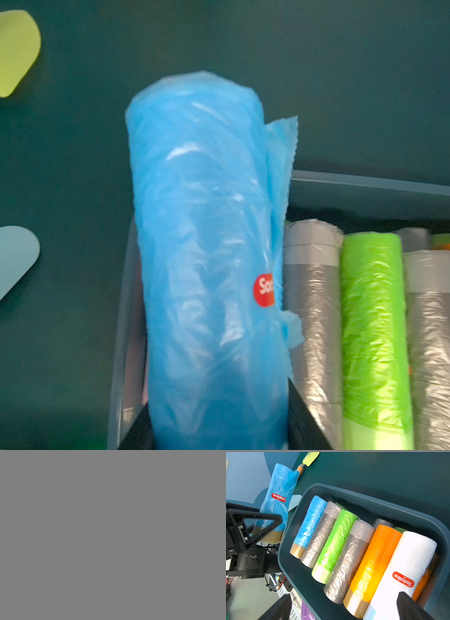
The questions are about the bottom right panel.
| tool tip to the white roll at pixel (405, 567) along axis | 6 centimetres |
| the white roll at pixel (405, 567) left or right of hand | Right |
